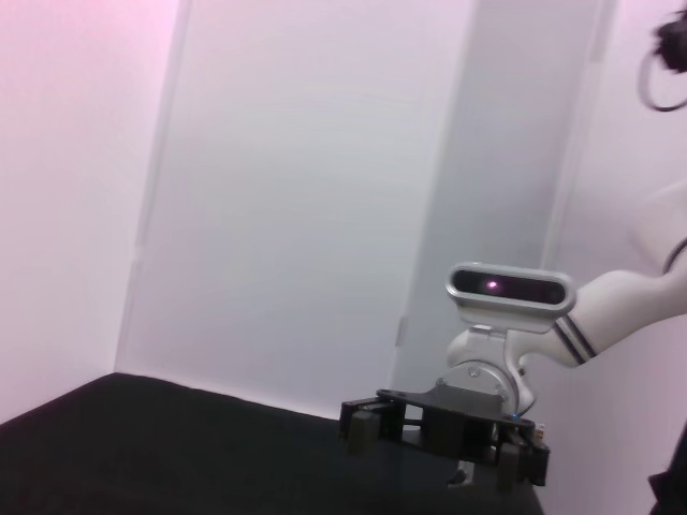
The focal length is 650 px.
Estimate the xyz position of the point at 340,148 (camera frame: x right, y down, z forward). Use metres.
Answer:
(0.006, -0.145, 0.849)

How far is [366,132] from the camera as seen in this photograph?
0.848 m

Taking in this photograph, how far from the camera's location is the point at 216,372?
0.883m

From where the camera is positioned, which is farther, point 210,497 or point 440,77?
point 440,77

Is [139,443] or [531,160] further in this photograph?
[531,160]

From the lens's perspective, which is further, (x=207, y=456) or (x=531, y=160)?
(x=531, y=160)

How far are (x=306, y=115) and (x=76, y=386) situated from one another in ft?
1.446

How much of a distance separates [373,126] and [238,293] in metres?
0.282

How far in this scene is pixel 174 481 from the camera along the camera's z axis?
0.615 meters

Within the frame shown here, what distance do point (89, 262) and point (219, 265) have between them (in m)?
0.162

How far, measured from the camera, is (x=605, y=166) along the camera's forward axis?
1.008m

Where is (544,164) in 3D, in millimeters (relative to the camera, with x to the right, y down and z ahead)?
(310, -143, 979)

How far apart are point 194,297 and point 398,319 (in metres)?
0.277

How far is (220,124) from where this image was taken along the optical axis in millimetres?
837

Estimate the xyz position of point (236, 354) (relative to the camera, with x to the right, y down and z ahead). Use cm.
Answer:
(-13.4, 12.7, 88.0)

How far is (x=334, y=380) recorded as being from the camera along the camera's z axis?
2.918 feet

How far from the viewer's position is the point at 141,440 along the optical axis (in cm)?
69.0

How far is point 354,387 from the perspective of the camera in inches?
35.17

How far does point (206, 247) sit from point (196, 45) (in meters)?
0.254

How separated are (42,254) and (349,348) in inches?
15.73

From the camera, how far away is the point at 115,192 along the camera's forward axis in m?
0.800
